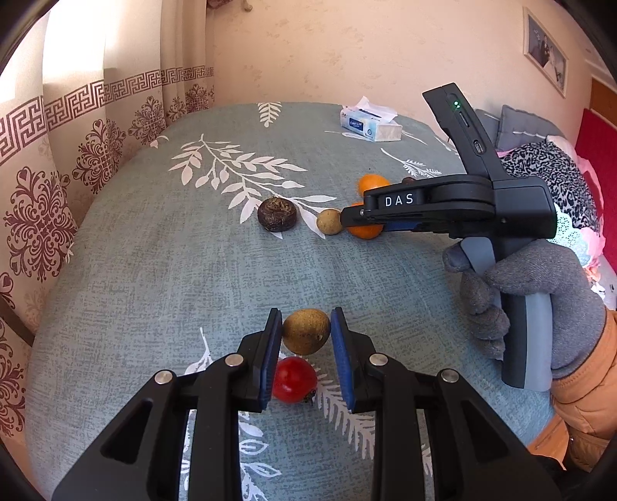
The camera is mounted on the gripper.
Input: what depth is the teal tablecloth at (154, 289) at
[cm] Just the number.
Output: 16.7
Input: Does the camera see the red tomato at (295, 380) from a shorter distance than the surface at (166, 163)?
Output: yes
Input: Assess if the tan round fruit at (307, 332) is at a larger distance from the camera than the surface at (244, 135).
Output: no
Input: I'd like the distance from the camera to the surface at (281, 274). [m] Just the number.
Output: 0.197
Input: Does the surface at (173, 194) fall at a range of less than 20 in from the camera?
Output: yes
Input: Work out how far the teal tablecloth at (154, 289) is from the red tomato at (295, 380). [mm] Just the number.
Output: 136
